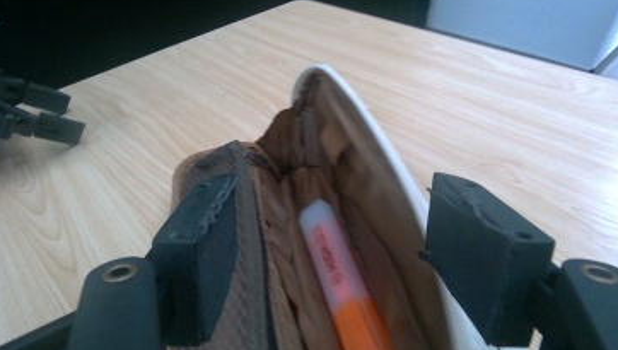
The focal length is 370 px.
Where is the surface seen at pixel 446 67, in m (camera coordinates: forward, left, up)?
(0.438, -0.161, 0.126)

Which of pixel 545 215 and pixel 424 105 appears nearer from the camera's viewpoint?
pixel 545 215

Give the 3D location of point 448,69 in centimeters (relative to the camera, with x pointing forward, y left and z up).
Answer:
(43.3, -16.1, 12.3)

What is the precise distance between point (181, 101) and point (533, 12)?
1650 mm

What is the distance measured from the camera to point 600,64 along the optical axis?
1.556 m

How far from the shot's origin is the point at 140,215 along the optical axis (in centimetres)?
28.8

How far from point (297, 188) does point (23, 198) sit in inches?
9.52

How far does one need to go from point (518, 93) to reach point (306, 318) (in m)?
0.328

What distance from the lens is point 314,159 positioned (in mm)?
267

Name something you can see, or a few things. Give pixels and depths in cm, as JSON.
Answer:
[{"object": "orange-capped marker", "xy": [342, 289], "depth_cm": 20.4}]

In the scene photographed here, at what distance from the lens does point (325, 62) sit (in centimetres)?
46.6

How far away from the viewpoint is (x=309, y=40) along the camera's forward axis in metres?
0.521

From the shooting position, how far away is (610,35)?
4.753ft

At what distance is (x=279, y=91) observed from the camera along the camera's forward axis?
1.377ft

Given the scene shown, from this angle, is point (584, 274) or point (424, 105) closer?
point (584, 274)

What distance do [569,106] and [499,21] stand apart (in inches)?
60.14

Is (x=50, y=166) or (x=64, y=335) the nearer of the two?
(x=64, y=335)

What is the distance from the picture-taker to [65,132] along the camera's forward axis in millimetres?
349
